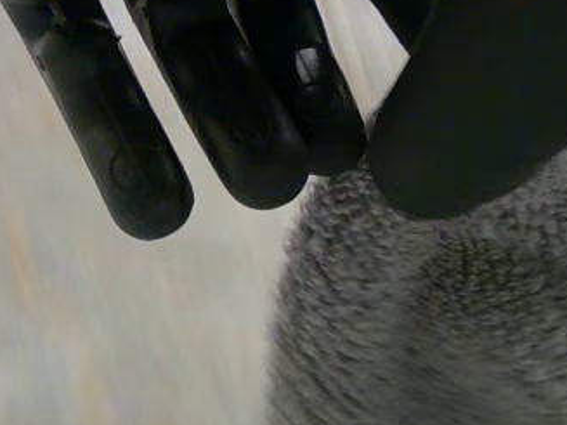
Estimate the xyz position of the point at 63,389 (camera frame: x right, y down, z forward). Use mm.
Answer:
(-187, 151, 596)

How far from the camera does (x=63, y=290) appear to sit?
62.3 cm

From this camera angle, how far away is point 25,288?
24.56 inches

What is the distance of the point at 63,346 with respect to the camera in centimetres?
60.8

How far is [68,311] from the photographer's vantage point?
61.8cm

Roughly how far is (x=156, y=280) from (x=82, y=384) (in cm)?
10.8

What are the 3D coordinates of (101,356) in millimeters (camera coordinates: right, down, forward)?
(-157, 125, 606)

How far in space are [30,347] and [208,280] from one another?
0.531 feet

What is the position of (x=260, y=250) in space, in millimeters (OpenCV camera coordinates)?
(-20, 35, 637)

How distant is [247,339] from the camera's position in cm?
61.1

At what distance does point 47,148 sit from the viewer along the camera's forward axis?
2.188ft

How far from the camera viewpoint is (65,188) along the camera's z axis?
2.145ft

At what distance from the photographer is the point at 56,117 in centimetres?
67.7

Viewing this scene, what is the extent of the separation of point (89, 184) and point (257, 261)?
173 mm

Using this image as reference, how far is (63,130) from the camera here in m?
0.672
